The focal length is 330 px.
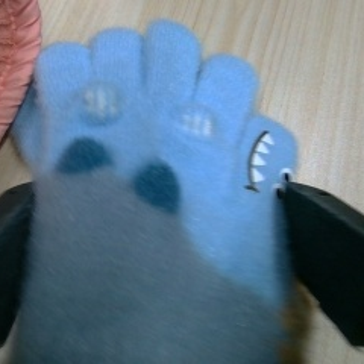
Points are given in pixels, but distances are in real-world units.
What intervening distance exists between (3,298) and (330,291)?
73mm

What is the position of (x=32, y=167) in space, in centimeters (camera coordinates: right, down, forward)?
(-4.3, -0.4, 9.0)

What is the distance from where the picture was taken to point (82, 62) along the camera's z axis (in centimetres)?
9.2

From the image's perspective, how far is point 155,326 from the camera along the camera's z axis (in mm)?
75

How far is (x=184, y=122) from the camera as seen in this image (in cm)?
9.1

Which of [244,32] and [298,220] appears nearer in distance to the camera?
[298,220]

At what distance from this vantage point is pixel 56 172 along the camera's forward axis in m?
0.083

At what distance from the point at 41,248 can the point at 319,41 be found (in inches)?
5.26

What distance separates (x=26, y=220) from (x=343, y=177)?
0.342 feet

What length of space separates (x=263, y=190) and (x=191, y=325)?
4.1 centimetres

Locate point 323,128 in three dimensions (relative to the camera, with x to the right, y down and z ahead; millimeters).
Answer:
(51, -20, 128)

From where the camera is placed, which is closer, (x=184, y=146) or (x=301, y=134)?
(x=184, y=146)

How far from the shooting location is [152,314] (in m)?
0.076

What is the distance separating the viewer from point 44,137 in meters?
0.086

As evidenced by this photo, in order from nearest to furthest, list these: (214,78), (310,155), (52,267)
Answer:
(52,267) < (214,78) < (310,155)

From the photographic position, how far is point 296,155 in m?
0.119

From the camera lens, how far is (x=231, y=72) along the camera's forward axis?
0.105 meters

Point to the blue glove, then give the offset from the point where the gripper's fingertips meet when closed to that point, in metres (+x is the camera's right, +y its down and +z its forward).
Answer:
[154, 143], offset (-0.001, -0.017, -0.025)
